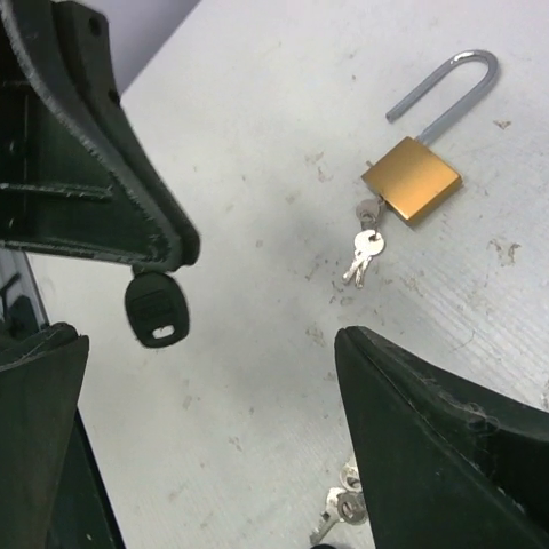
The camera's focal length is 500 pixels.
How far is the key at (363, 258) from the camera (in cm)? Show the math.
True span ≈ 4.2 cm
Edges: (354, 284), (374, 230)
Span in the image = √((374 - 354)² + (284 - 230)²) = 58 px
Distance = focal length × true span / span in the image = 500 × 4.2 / 58 = 36.2 cm
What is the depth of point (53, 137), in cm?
18.6
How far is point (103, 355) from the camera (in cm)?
49.3
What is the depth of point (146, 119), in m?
0.61
